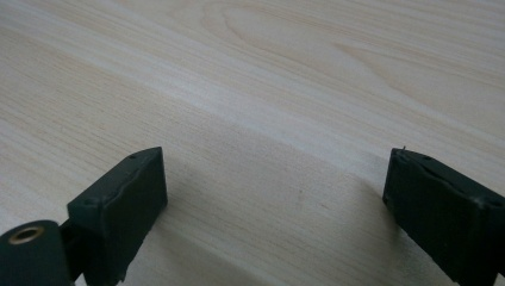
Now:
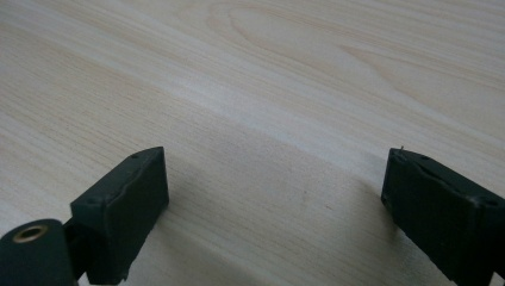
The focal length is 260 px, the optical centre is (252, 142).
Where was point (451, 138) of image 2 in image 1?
[447, 135]
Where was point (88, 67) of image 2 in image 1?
[82, 68]
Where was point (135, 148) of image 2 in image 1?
[129, 149]
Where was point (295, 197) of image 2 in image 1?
[291, 196]
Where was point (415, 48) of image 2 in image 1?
[409, 45]
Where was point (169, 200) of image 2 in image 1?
[168, 200]
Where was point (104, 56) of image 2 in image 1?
[97, 57]
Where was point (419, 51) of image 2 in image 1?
[414, 49]
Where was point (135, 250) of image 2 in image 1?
[129, 253]
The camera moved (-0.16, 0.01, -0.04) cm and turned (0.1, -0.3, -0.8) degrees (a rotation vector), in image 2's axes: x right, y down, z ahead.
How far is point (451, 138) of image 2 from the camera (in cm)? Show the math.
In image 1: (447, 135)
Lens distortion: small
Without the rotation = (447, 135) rotated by (-0.1, 0.3, 0.8) degrees = (449, 138)
Shift in x = 449 - 451 = -2 px, too small to triangulate
Depth ≈ 11.5 cm
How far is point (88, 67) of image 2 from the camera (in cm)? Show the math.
In image 1: (82, 68)
Lens distortion: small
Without the rotation = (82, 68) rotated by (-0.1, 0.3, 0.8) degrees = (85, 66)
Shift in x = 85 - 88 = -3 px, too small to triangulate
Depth ≈ 13.6 cm
